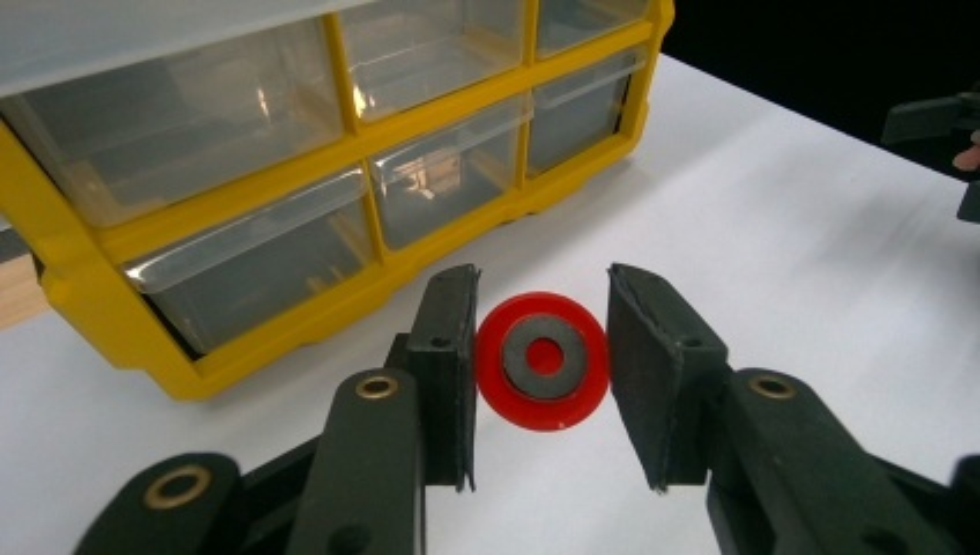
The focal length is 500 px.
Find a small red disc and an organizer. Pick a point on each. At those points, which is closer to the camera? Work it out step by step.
Small red disc: pixel (546, 415), depth ≈ 8.7 cm
Organizer: pixel (246, 176), depth ≈ 22.7 cm
Comparison: 8.7 < 22.7
Answer: small red disc
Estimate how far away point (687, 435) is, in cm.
7.5
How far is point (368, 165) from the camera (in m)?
0.264
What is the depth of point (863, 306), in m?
0.343
